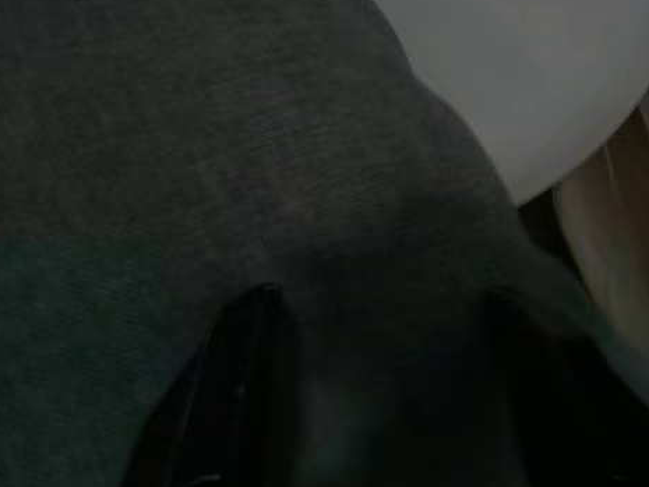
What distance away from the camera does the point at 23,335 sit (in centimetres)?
10.5

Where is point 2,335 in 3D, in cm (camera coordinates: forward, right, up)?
(10.5, -5.9, -1.7)

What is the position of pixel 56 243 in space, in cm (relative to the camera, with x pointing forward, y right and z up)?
(10.7, -5.0, 0.0)

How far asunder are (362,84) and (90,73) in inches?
2.24

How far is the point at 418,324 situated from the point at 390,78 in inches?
2.20

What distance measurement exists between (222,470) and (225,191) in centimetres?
5.7

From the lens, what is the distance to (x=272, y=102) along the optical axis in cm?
11.8

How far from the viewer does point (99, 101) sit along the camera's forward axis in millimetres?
114

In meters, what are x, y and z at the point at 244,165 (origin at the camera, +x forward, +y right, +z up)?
(0.114, -0.016, 0.016)

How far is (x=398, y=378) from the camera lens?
4.56 inches

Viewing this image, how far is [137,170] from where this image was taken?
11.1 centimetres

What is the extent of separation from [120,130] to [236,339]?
0.052 metres

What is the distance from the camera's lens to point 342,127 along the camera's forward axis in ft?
0.391

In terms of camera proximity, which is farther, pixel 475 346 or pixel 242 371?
pixel 475 346

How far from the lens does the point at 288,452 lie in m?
0.105

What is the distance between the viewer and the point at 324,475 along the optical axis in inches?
4.32

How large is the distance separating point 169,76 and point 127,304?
0.156 ft

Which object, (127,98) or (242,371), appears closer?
(242,371)

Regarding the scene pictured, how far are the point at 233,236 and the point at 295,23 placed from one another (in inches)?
2.03

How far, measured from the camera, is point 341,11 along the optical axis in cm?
13.3
